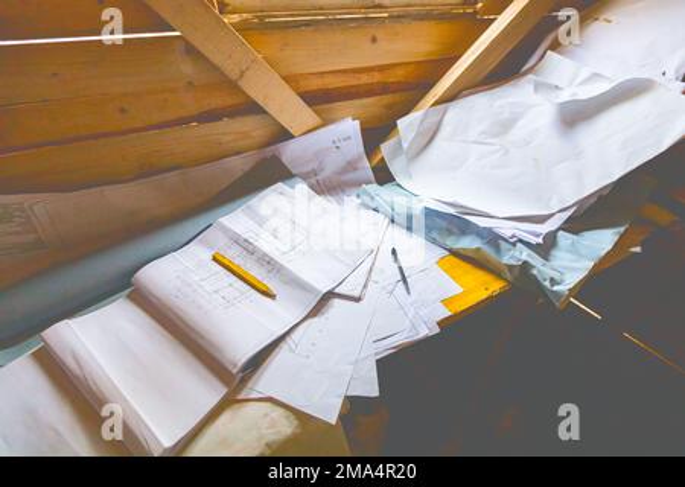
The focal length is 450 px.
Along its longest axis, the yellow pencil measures 0.162 m.
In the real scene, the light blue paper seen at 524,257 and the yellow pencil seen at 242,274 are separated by 0.621 m, point to point.
